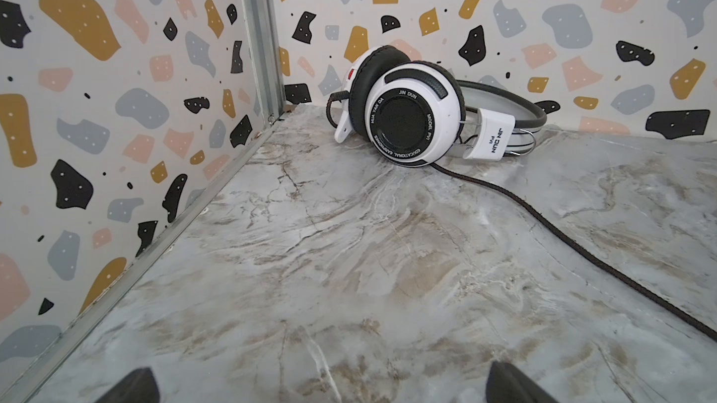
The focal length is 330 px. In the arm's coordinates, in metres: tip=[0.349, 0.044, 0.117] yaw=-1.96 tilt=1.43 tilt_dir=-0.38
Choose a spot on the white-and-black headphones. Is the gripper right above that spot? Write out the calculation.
White-and-black headphones: at (413, 114)
Going straight down, the gripper lands: below the image
Error right in the image ≈ 0.087 m
Error up in the image ≈ 0.256 m
Image right, in the arm's axes = (cos(yaw), sin(yaw)) = (cos(-1.96), sin(-1.96)) = (-0.379, -0.925)
Image up, in the arm's axes = (-sin(yaw), cos(yaw)) = (0.925, -0.379)
Move = error right · image right + error up · image up = 0.087 · (-0.379, -0.925) + 0.256 · (0.925, -0.379) = (0.204, -0.177) m
Target = tip + move = (0.349, 0.044) + (0.204, -0.177) = (0.553, -0.133) m
Length of the move = √(0.204² + (-0.177)²) = 0.270 m
Lined up (within 0.02 m)? 0.270 ≥ 0.02, so no
